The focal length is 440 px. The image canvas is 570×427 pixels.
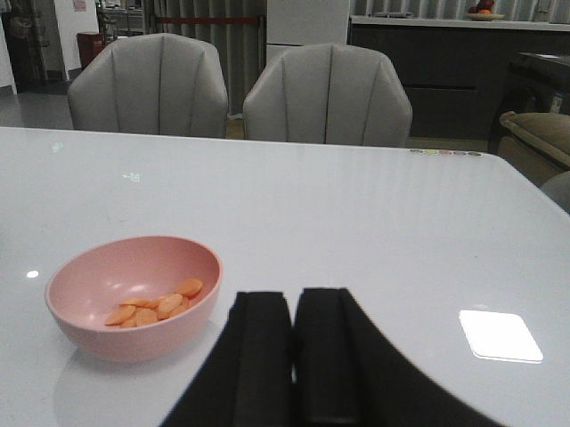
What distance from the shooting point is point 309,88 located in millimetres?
1299

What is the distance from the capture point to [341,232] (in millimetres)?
556

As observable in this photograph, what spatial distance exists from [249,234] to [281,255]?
0.063 m

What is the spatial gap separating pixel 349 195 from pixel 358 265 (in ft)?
0.651

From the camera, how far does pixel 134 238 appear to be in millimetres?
407

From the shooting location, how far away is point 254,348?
0.086 m

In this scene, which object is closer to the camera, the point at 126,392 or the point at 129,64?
the point at 126,392

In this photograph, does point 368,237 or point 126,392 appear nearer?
point 126,392

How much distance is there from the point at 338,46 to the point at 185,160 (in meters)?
0.746

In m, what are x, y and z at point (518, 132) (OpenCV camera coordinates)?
(0.789, -0.237, 1.479)

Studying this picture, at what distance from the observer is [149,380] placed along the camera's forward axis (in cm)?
33.1

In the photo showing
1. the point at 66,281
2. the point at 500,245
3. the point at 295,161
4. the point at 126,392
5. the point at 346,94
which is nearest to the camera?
the point at 126,392

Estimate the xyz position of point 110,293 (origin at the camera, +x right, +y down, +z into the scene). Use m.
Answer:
(-0.150, 0.079, 0.385)

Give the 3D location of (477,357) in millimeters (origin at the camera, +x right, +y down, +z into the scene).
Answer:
(161, 127, 365)

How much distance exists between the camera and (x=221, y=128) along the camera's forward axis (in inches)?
50.60

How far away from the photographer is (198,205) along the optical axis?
0.617 m

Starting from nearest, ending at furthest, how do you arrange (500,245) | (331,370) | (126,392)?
(331,370) < (126,392) < (500,245)

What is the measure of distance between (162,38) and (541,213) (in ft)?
3.919

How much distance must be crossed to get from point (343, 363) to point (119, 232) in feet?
1.651

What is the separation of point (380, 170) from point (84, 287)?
21.45 inches

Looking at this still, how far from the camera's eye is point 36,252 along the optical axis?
1.609 feet

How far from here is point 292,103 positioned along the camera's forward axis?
129.6 cm

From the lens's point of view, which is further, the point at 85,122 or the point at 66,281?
the point at 85,122
